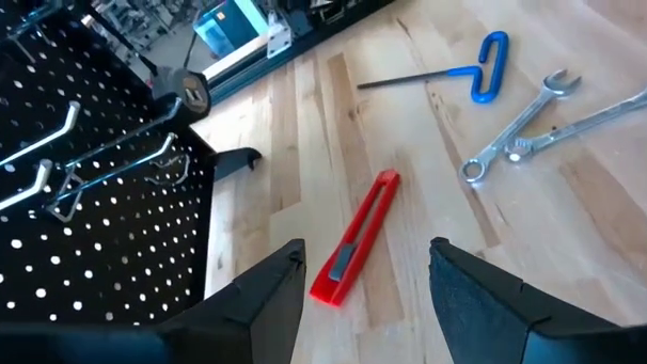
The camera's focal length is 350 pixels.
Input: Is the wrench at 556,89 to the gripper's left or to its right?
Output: right
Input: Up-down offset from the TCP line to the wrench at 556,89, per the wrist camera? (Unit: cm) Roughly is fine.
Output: up by 4
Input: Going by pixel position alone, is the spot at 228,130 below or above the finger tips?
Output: above
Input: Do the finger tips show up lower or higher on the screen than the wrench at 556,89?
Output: lower
